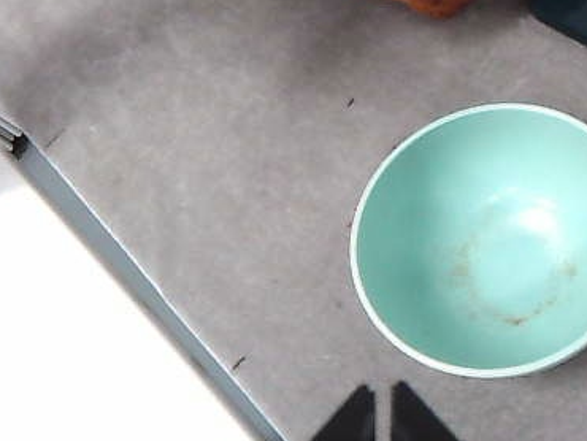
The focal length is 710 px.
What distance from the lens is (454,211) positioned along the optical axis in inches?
13.35

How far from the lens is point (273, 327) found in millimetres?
373

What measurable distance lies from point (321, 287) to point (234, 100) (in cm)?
14.4

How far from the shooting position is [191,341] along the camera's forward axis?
15.62 inches

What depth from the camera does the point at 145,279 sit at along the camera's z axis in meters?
0.43

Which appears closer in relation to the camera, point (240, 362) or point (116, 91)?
point (240, 362)

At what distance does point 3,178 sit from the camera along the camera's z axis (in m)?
0.51

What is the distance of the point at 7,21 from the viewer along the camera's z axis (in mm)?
583

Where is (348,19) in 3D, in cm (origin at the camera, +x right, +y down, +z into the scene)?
(3.4, -12.3, 43.8)

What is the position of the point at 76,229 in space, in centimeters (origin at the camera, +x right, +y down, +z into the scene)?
(-13.3, 0.6, 46.5)

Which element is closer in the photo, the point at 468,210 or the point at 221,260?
the point at 468,210

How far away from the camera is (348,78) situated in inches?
16.54

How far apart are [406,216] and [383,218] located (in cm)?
1.4

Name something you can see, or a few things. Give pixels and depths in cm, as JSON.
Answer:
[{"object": "bowl", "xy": [497, 240], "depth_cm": 33.6}]

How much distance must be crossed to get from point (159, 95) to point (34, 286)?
14.1 centimetres

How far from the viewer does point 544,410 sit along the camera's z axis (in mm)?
299

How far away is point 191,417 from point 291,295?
8.0 cm
